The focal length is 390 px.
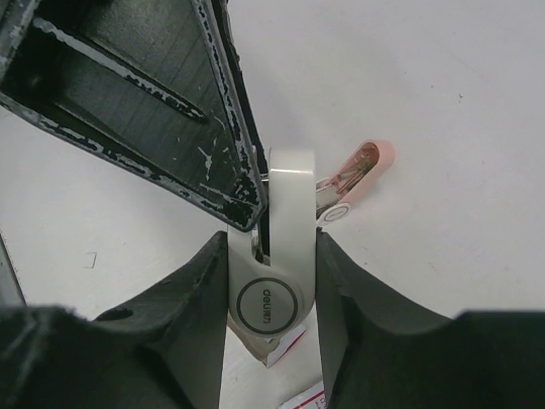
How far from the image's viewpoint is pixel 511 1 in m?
0.42

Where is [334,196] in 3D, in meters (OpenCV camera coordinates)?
(0.048, -0.006, 0.301)

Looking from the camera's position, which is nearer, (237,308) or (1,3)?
(1,3)

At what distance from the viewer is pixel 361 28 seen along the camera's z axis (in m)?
0.41

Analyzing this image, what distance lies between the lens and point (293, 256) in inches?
5.17

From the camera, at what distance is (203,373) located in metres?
0.09

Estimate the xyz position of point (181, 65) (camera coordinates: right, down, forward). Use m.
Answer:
(-0.027, -0.040, 0.113)

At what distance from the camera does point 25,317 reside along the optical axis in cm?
3.4

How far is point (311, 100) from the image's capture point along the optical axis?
0.37m

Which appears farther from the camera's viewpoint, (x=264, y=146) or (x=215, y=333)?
(x=264, y=146)

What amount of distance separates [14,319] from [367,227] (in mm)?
296

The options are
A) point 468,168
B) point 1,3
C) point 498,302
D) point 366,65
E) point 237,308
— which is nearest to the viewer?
point 1,3

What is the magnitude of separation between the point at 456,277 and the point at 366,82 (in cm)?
20.0

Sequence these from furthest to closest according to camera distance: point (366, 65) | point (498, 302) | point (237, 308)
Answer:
1. point (366, 65)
2. point (498, 302)
3. point (237, 308)

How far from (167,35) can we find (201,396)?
3.71 inches

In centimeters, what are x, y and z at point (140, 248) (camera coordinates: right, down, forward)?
(-10.4, 3.5, 31.2)

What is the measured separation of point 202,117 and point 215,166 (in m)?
0.01

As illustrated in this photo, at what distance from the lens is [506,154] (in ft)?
1.11

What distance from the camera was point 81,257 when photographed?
311mm

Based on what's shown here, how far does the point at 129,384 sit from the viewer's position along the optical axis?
0.176 ft

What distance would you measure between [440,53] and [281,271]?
359 millimetres

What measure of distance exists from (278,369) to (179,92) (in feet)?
0.71

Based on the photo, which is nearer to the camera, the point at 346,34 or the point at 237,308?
the point at 237,308
